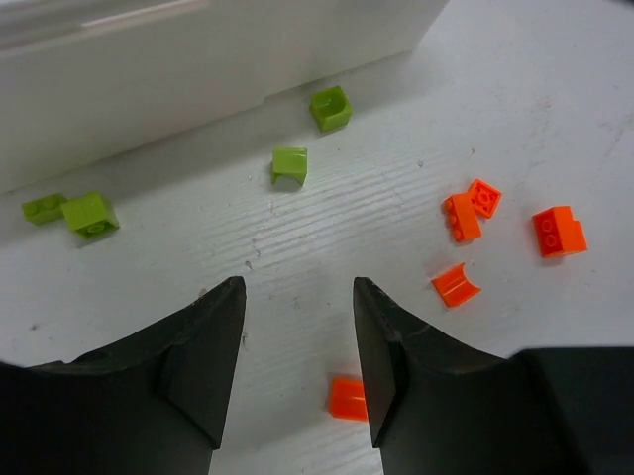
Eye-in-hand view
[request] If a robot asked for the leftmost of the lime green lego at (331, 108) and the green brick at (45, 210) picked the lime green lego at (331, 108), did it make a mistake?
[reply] Yes.
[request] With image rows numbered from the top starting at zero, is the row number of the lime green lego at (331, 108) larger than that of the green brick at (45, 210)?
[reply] No.
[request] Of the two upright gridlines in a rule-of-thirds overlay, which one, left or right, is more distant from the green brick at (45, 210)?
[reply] Right.
